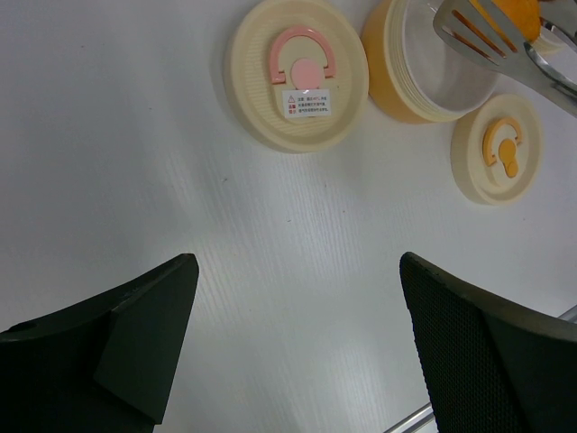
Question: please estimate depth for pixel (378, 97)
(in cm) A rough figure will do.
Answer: 30cm

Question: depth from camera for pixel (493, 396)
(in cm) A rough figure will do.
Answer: 8cm

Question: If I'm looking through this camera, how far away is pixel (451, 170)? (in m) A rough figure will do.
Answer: 0.36m

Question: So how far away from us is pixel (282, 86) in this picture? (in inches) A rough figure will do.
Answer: 10in

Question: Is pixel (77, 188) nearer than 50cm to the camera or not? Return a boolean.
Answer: true

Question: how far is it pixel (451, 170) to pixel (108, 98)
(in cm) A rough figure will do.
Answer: 31cm

